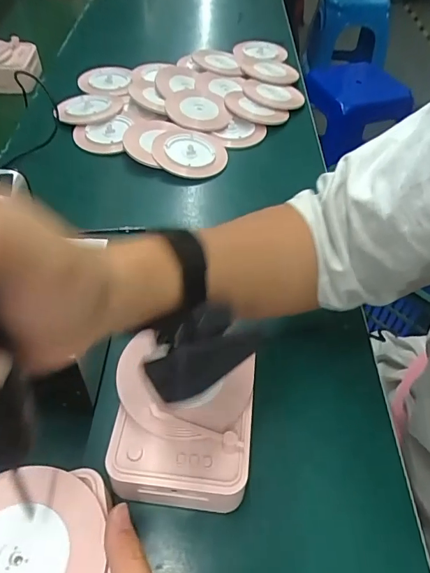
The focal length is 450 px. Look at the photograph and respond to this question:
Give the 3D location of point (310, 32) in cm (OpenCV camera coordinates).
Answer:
(41.0, -109.5, 193.4)

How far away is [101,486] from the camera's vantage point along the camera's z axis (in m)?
0.292

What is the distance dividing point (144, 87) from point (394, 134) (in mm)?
479

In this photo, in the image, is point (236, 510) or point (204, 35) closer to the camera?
point (236, 510)

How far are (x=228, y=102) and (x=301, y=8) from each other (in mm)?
1519

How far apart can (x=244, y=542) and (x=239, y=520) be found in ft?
0.047

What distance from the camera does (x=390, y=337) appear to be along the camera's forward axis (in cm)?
53.6

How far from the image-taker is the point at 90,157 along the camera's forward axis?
0.601 m

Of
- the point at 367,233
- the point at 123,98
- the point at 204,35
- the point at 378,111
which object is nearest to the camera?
the point at 367,233

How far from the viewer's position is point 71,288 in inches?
6.25

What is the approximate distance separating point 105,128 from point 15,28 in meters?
0.879

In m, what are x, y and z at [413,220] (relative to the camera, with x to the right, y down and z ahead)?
(0.120, -0.040, 0.273)

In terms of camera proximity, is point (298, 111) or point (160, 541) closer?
point (160, 541)

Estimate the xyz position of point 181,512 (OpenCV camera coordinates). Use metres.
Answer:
(-0.024, 0.162, 0.322)

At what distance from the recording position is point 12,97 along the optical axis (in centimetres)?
69.7

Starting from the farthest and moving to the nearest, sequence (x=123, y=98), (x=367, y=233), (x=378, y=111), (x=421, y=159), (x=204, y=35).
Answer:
(x=378, y=111) → (x=204, y=35) → (x=123, y=98) → (x=367, y=233) → (x=421, y=159)

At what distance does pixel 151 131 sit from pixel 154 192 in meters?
0.105

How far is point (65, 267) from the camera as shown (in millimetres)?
156

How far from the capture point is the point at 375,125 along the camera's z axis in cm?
133.7

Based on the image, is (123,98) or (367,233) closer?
(367,233)

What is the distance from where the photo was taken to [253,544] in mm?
317

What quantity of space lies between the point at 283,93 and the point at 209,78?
121mm

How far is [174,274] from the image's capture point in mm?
237
